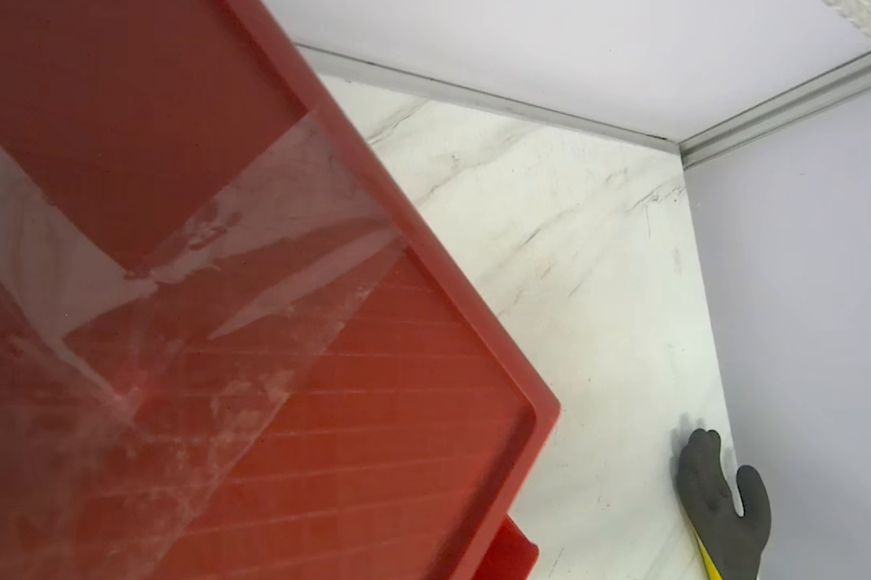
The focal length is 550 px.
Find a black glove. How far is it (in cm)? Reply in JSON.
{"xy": [731, 535], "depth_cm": 61.5}
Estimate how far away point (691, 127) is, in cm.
73.1
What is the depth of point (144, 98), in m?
0.13
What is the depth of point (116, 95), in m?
0.13
